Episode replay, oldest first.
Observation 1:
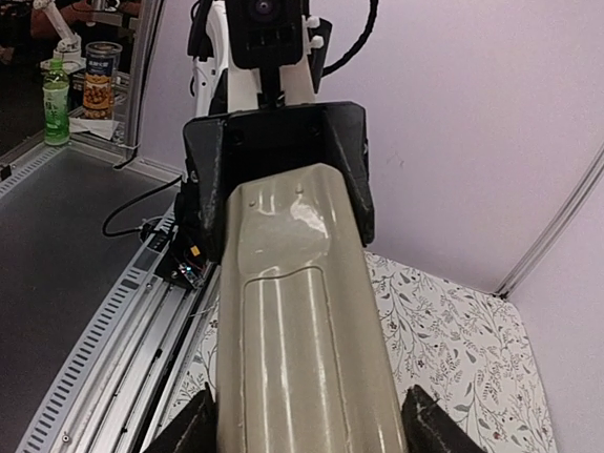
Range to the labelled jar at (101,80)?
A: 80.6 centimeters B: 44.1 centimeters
A: 80.6 centimeters
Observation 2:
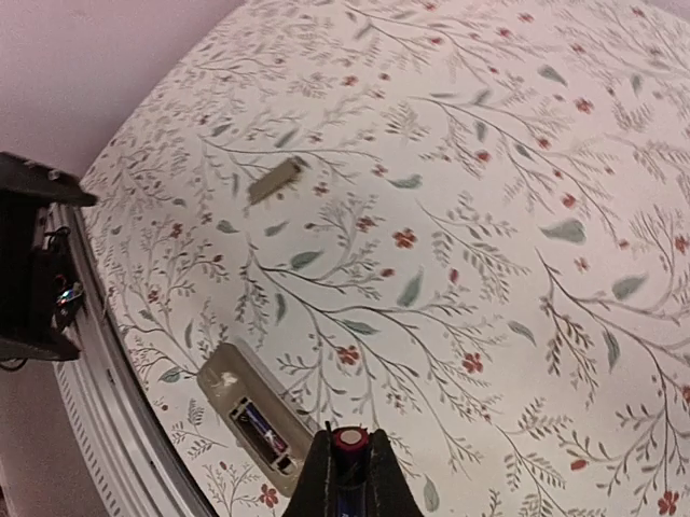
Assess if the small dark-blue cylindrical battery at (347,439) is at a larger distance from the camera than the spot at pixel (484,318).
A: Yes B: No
B: No
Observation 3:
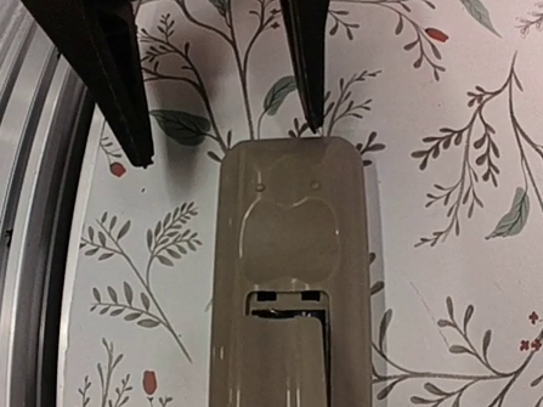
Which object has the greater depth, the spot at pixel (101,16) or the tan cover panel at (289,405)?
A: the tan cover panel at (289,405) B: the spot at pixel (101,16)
B: the spot at pixel (101,16)
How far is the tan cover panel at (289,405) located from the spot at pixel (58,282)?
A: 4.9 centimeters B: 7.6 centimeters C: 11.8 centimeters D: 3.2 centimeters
C: 11.8 centimeters
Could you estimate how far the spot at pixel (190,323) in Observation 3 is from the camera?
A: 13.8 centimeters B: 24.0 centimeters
A: 13.8 centimeters
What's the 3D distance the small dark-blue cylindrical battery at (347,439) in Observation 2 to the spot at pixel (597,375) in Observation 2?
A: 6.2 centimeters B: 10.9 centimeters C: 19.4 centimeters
C: 19.4 centimeters
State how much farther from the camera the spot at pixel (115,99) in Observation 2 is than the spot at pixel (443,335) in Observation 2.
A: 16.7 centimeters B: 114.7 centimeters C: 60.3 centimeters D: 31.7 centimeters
D: 31.7 centimeters
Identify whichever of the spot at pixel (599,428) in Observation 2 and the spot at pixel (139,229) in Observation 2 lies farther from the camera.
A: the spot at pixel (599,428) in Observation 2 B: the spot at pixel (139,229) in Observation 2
B: the spot at pixel (139,229) in Observation 2
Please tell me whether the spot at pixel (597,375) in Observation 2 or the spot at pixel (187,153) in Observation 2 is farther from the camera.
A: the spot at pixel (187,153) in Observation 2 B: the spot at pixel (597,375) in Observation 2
A: the spot at pixel (187,153) in Observation 2
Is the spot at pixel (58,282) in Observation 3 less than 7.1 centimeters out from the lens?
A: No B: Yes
A: No
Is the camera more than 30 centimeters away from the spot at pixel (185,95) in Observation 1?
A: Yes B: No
A: Yes
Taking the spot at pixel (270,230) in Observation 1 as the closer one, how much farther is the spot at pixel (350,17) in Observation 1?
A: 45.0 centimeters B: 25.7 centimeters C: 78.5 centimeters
A: 45.0 centimeters
